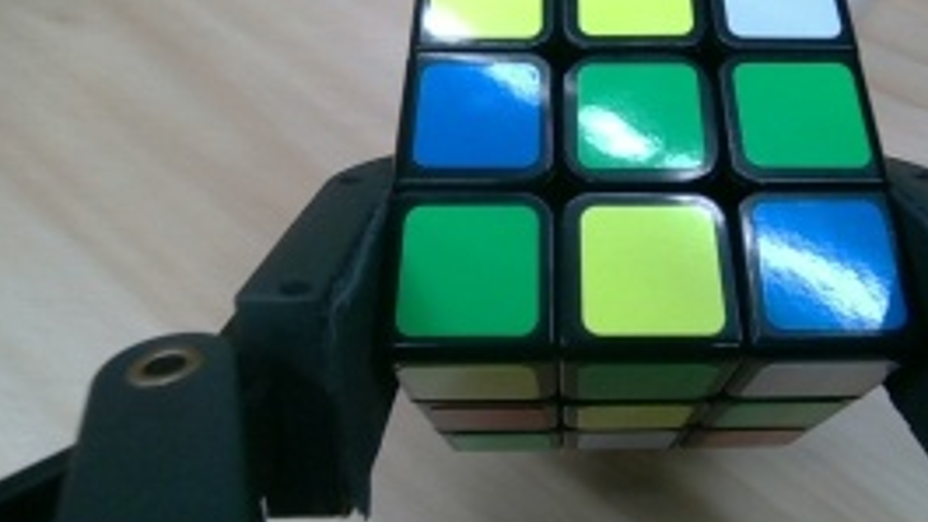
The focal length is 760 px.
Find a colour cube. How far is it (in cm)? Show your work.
Position in the image: (649, 289)
Endpoints: (393, 199), (884, 199)
Size in the image = 884 − 393 = 491 px
Physical size ≈ 5.2 cm
Depth = focal length × physical size ÷ size in the image = 760 × 5.2 ÷ 491 = 8.0 cm
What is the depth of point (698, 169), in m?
0.082
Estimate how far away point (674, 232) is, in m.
0.077
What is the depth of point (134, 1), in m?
0.219
